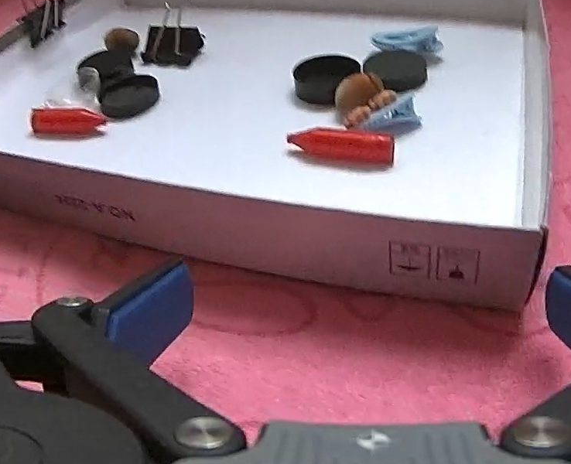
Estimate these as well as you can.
In this photo, of point (0, 242) and point (172, 425), the more distant one is point (0, 242).
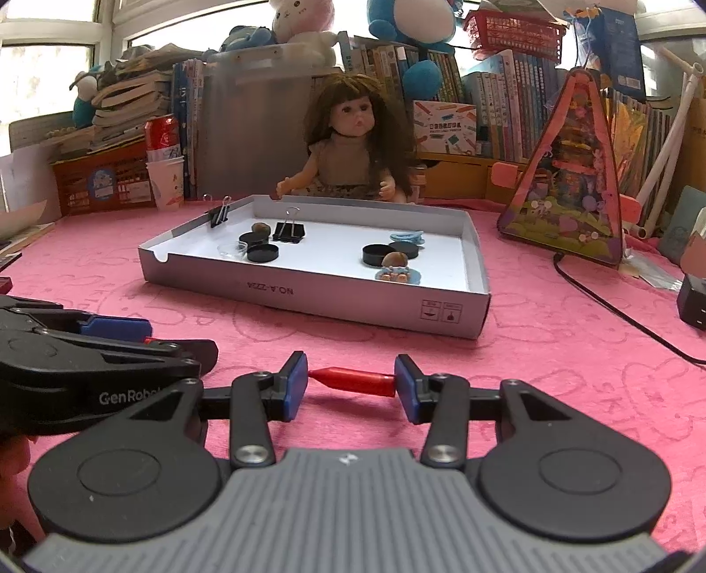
In this photo, of point (601, 373) and point (356, 225), the more distant one is point (356, 225).
